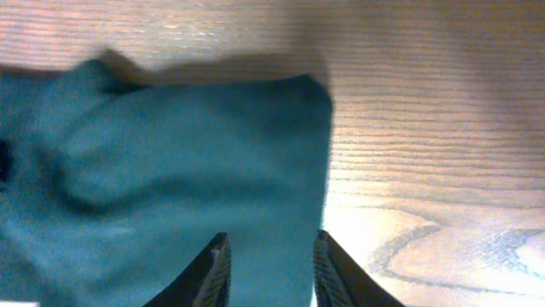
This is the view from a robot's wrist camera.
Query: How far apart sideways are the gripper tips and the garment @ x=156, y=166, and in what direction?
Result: 79 mm left.
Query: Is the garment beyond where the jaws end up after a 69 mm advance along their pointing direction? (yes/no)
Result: Yes.
